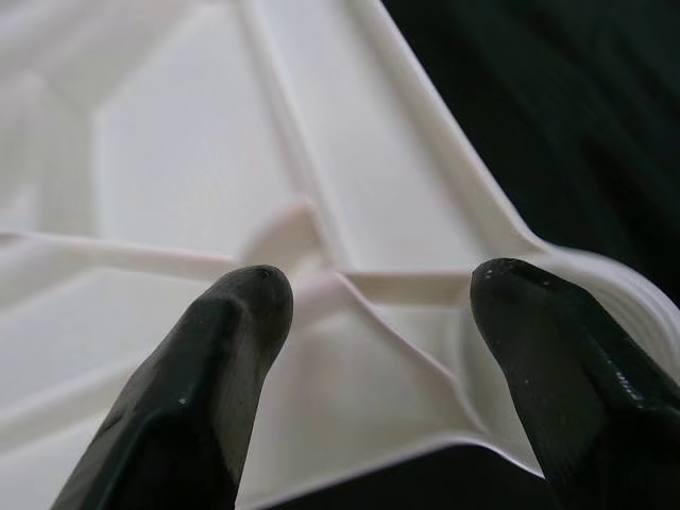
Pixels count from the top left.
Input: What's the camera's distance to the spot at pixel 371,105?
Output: 16.1 cm
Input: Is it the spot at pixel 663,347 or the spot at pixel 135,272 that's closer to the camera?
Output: the spot at pixel 663,347
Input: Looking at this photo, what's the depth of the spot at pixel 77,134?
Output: 19.8 cm
